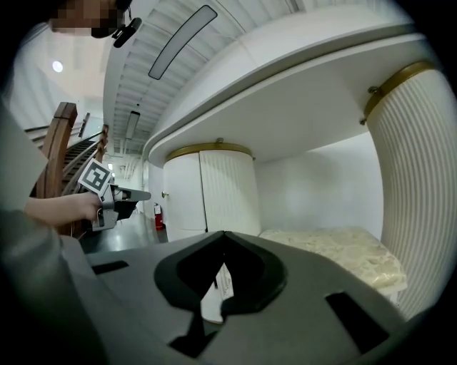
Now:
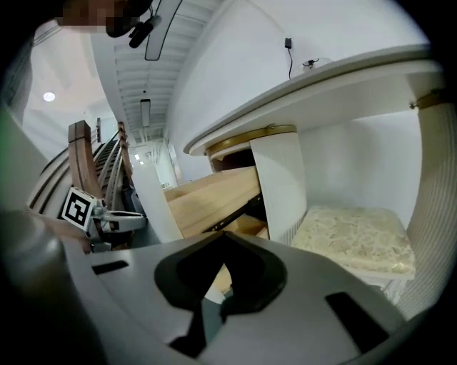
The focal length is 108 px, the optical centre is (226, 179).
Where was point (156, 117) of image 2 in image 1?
[141, 133]
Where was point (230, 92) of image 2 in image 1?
hidden
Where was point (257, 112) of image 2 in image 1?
[200, 118]
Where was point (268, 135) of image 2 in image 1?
[219, 149]
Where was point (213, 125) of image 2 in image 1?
[167, 128]
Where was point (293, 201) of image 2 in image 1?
[242, 220]
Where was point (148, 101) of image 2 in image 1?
[138, 115]
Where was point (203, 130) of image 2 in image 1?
[160, 132]
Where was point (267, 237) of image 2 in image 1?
hidden
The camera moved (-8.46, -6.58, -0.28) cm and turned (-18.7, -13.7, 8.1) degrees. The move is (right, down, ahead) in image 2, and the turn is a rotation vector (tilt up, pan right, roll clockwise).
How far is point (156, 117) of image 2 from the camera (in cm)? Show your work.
Match in image 1: (141, 133)
Lens distortion: too large to triangulate
Depth by eye ≈ 282.4 cm
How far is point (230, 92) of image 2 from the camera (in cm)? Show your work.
Match in image 1: hidden, so can't triangulate
Depth by eye ≈ 81.3 cm
